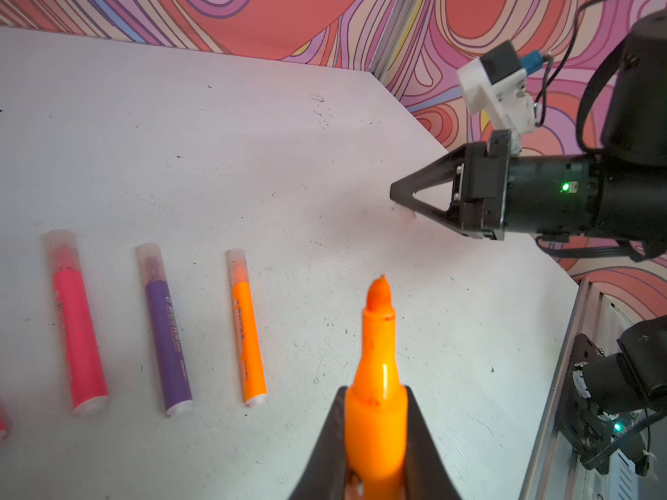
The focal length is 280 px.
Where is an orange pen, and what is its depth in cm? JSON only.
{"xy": [256, 393], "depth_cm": 21.3}
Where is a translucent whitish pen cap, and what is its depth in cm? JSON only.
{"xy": [147, 252], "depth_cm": 24.2}
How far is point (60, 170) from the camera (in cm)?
25.3
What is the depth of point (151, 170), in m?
0.296
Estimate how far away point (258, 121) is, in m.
0.426
